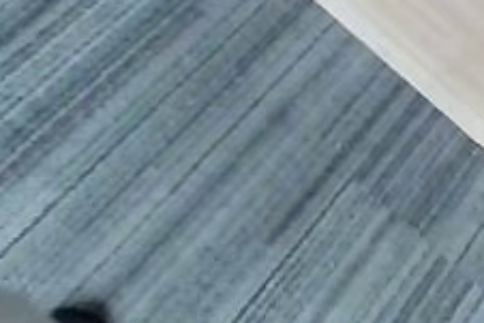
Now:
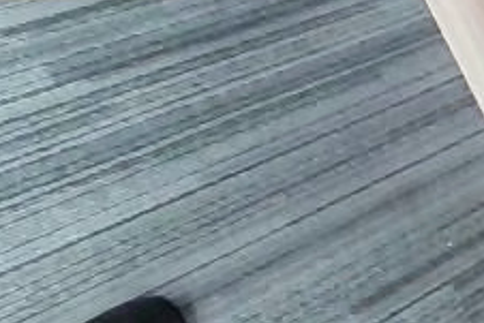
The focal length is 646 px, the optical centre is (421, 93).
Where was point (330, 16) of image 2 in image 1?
out of view
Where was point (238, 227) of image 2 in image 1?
[119, 216]
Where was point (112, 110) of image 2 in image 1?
out of view
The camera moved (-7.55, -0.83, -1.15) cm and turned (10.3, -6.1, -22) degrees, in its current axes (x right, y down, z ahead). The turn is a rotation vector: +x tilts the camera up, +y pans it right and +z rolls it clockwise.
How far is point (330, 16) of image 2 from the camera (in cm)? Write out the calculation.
In image 1: out of view, so can't triangulate
Depth by eye ≈ 64.0 cm
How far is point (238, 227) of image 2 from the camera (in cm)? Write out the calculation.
In image 1: (119, 216)
Lens distortion: small
Without the rotation = (119, 216) rotated by (-10.3, 6.1, 22) degrees = (144, 219)
Disparity in x = 144 − 238 = -94 px
Pixels from centre = 144 − 421 = -277 px
Depth = (focal length × move right − pixels from centre × move ahead) / disparity = (646 × (-7.55) − (-277) × (-1.15)) / (-94) = (-4877.3 − 318.55) / (-94) = -5195.85 / (-94) = 55.3 cm
